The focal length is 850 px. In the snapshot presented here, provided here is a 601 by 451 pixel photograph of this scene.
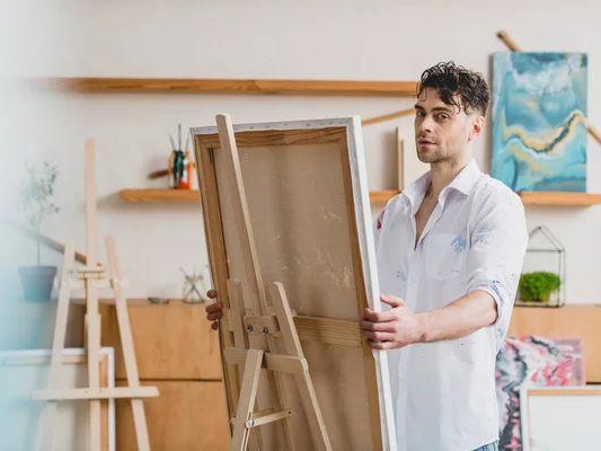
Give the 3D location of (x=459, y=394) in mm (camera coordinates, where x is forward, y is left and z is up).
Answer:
(1999, -376, -398)

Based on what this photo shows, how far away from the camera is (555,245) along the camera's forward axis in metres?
3.89

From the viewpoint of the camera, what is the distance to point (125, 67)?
12.9 feet

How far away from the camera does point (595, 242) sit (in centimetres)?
391

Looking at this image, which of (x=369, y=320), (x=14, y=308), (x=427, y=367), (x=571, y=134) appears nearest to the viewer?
(x=369, y=320)

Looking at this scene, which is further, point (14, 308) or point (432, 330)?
point (14, 308)

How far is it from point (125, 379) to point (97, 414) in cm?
22

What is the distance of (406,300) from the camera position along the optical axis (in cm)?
208

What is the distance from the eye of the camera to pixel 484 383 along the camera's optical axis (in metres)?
2.02

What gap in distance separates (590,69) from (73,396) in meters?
2.70

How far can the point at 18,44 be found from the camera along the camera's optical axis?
2.87 m

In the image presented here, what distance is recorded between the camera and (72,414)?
11.7ft

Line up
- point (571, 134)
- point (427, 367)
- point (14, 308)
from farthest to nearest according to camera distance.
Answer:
point (571, 134) > point (14, 308) > point (427, 367)

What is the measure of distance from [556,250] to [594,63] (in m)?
0.89

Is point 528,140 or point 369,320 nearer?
point 369,320

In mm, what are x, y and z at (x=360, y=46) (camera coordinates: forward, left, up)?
(3918, -277, 827)

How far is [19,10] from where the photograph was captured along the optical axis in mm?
2869

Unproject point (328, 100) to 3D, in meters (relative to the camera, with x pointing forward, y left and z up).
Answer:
(3.91, -0.13, 0.57)

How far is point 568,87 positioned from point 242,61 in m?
1.50

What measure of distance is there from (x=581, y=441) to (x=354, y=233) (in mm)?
2326

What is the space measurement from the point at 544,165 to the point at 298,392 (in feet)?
7.68

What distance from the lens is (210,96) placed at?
3.92 meters

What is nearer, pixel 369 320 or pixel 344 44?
pixel 369 320
